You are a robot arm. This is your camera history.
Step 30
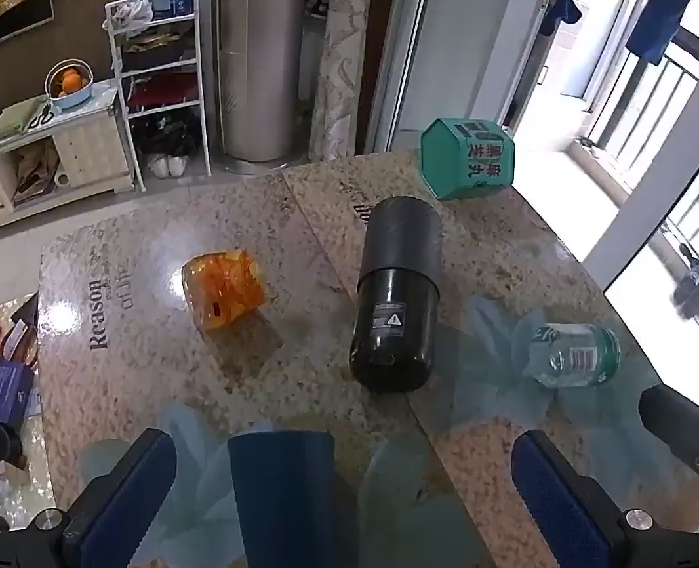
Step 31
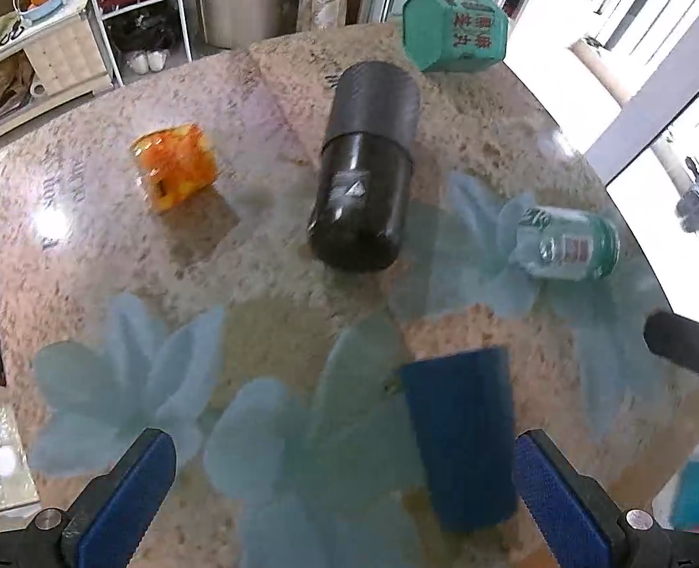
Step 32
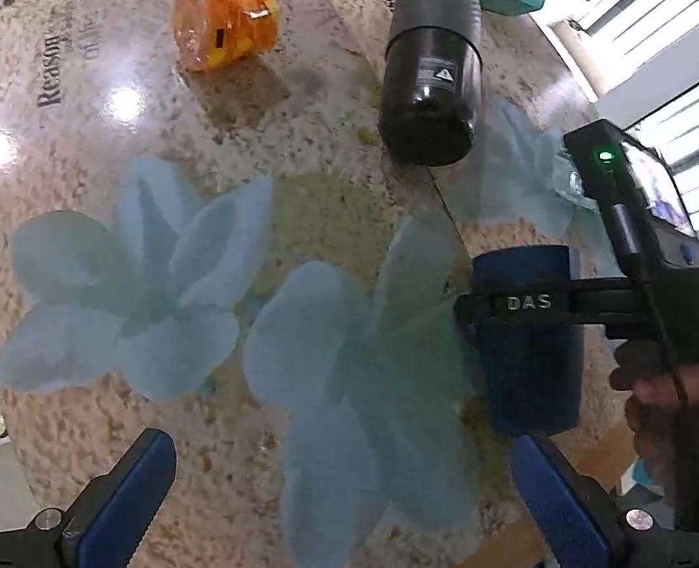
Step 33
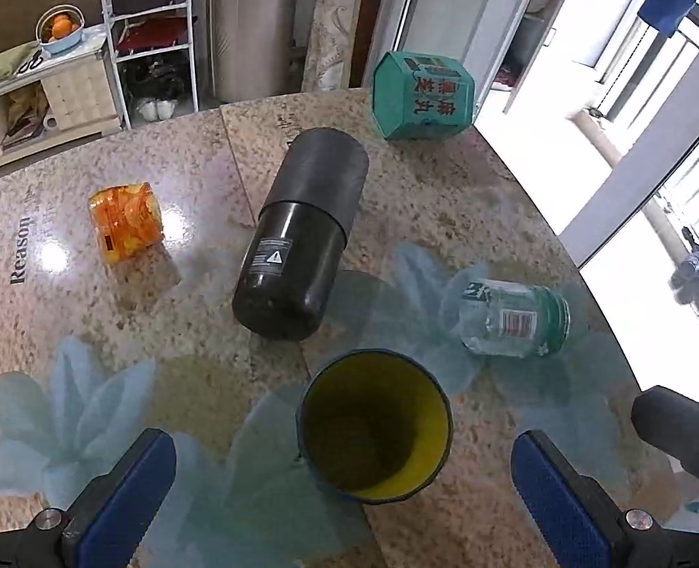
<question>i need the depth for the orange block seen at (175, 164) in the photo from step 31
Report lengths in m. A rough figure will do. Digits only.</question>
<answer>0.3</answer>
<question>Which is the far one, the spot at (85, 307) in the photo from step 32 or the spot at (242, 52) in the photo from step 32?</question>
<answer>spot at (242, 52) in the photo from step 32</answer>
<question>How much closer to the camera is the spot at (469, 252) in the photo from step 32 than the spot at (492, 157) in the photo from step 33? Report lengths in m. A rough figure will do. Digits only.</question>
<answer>0.2</answer>
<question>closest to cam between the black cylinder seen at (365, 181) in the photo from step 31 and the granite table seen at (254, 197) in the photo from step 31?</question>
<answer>black cylinder</answer>
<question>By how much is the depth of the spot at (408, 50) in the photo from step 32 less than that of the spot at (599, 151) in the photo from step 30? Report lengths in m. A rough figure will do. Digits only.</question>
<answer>1.9</answer>
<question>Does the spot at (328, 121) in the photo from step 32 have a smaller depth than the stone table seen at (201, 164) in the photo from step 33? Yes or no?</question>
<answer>Yes</answer>
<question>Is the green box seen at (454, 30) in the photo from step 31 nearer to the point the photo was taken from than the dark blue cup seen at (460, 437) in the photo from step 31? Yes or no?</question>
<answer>No</answer>
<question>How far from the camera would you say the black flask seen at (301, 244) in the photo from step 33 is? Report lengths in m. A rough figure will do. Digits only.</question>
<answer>0.3</answer>
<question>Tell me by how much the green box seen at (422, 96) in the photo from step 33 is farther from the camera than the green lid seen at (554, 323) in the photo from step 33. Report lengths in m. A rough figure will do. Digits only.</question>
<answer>0.1</answer>
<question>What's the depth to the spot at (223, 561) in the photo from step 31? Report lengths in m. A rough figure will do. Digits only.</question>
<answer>0.2</answer>
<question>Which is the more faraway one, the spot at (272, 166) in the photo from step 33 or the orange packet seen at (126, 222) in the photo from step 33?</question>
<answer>spot at (272, 166) in the photo from step 33</answer>
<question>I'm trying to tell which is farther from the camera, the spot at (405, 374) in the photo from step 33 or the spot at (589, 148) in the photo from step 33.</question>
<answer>spot at (589, 148) in the photo from step 33</answer>
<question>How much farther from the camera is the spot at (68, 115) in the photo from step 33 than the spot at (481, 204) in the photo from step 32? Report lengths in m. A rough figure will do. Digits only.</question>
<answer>0.9</answer>
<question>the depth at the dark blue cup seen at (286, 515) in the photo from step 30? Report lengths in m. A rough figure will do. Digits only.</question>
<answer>0.2</answer>
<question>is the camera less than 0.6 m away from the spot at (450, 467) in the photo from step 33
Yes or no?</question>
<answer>Yes</answer>
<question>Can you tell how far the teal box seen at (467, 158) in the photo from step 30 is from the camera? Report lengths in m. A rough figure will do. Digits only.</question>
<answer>0.5</answer>
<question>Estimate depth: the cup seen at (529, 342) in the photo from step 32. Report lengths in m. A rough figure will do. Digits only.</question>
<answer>0.2</answer>
